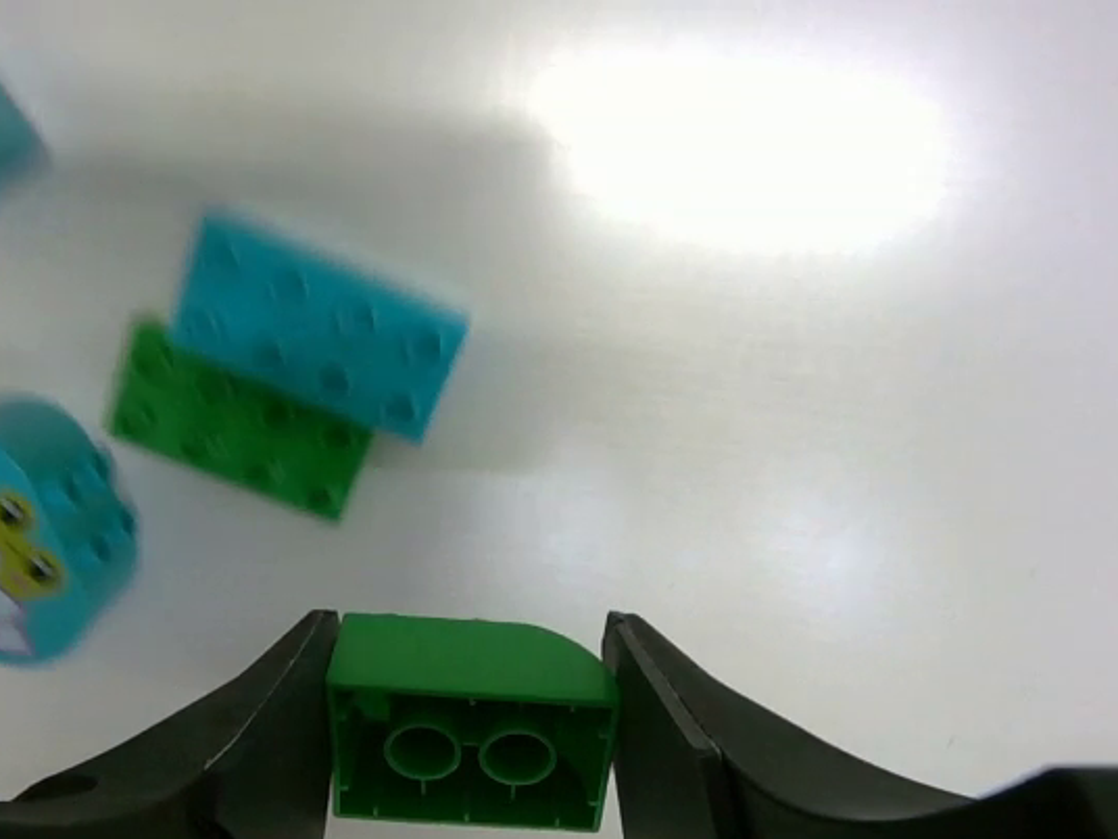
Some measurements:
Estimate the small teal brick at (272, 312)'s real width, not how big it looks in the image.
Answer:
3.2 cm.
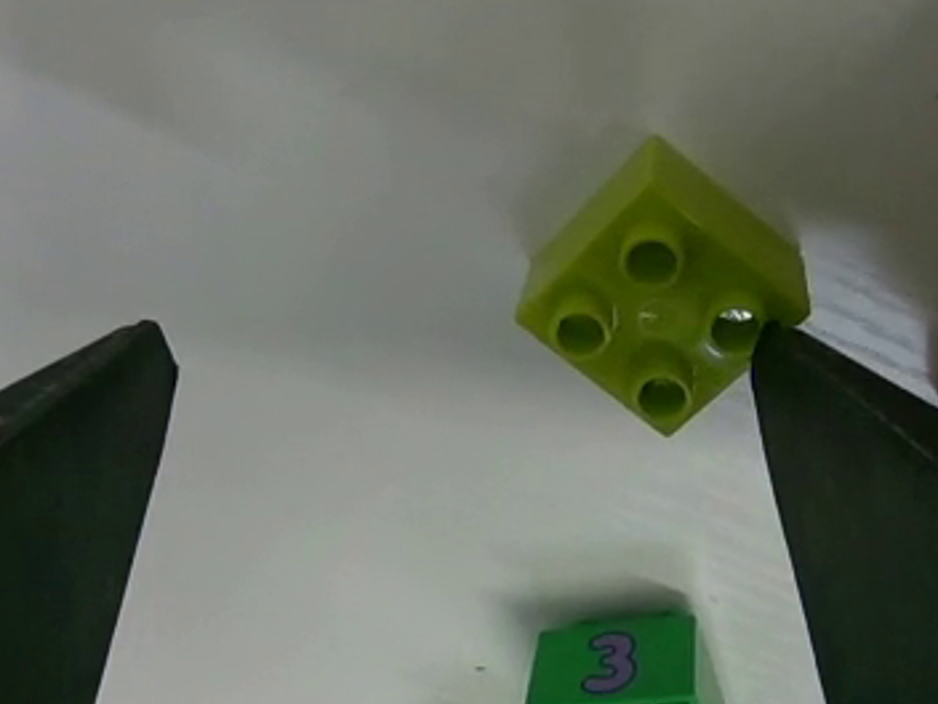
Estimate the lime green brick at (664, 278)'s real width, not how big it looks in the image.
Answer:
3.4 cm.
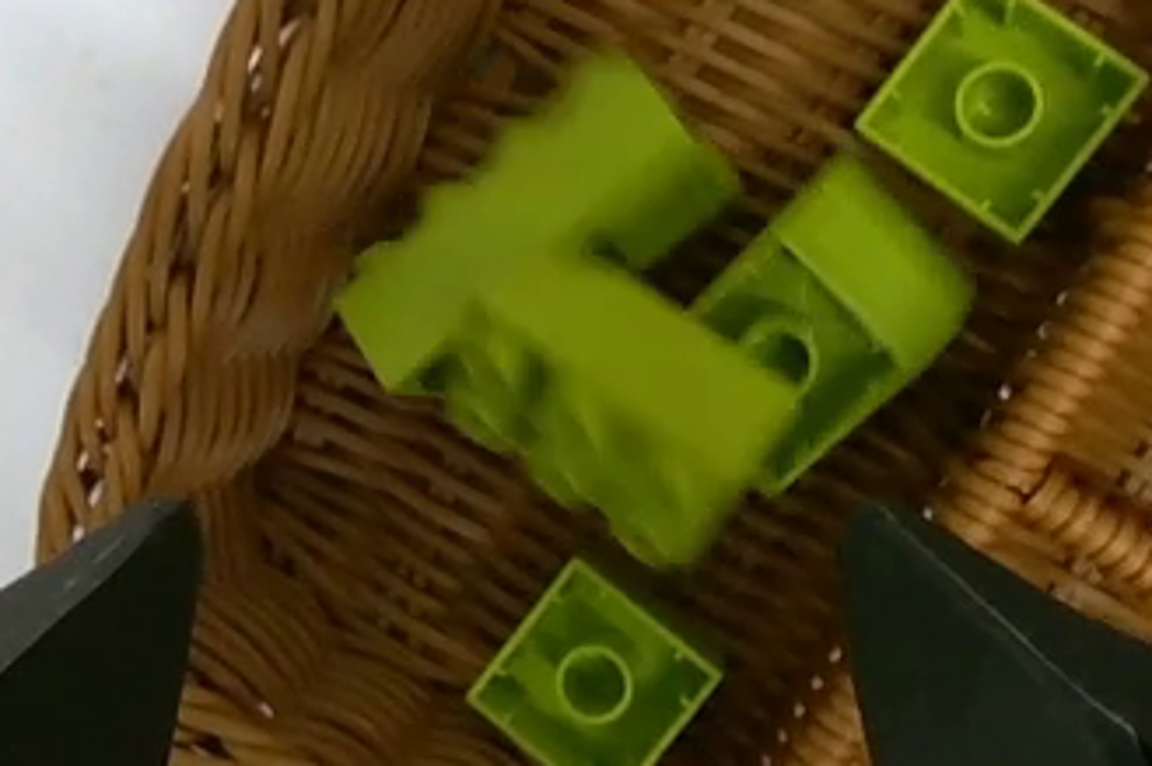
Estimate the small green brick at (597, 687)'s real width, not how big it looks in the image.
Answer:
3.1 cm.
